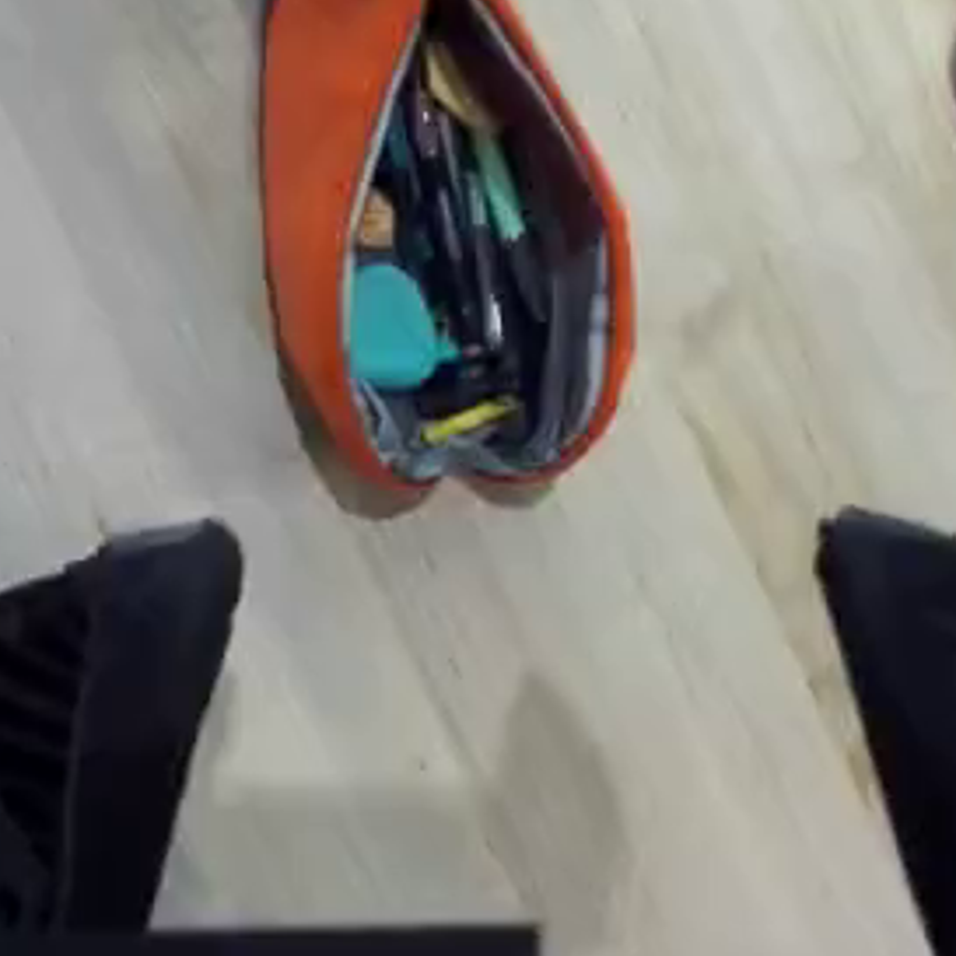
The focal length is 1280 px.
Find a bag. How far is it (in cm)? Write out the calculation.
Pixel: (446, 229)
Edge pixels: (263, 179), (591, 152)
Apparent size = sqrt((591 - 263)^2 + (179 - 152)^2) = 329 px
Real size: about 10.6 cm
Depth = focal length * real size / apparent size = 1280 * 10.6 / 329 = 41.2 cm
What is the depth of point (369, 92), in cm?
38.1
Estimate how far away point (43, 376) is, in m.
0.431
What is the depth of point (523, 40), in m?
0.389
